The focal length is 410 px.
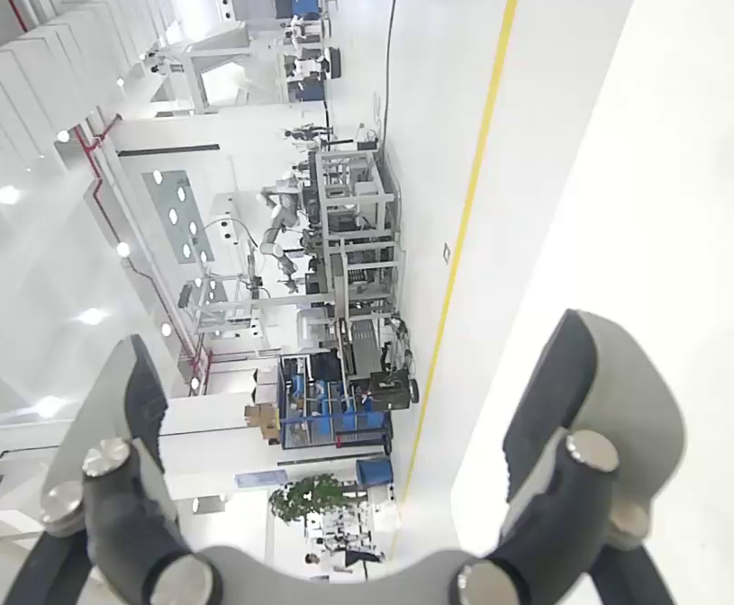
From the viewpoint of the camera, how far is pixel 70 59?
3903mm

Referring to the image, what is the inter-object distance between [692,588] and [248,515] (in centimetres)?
707.5

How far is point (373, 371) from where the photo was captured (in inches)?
183.90

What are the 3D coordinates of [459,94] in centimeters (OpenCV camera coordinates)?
(56.1, -129.1, 254.9)

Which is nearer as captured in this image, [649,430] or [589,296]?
[649,430]

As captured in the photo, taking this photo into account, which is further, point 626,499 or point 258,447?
point 258,447

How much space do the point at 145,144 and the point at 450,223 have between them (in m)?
5.396

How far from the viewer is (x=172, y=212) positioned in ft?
21.260

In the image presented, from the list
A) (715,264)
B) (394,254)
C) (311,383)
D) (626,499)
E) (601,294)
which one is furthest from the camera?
(311,383)

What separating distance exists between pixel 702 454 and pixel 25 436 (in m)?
6.063

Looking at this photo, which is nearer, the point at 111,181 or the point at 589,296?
the point at 589,296

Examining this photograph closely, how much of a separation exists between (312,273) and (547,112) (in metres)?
2.953

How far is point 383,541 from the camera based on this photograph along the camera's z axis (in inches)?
229.21

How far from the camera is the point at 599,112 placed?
1.055ft

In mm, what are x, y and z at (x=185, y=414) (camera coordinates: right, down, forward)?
(-2722, 1676, 5746)

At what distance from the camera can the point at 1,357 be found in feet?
13.371

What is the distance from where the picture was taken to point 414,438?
4287 millimetres

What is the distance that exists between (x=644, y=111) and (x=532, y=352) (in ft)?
0.851

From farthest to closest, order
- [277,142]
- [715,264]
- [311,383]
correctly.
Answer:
[277,142], [311,383], [715,264]

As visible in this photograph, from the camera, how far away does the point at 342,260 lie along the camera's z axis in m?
4.092

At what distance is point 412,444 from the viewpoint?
4369 millimetres

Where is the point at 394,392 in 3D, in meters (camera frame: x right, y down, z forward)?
(0.262, 0.956, 4.286)

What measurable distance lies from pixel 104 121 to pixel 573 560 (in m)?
7.077
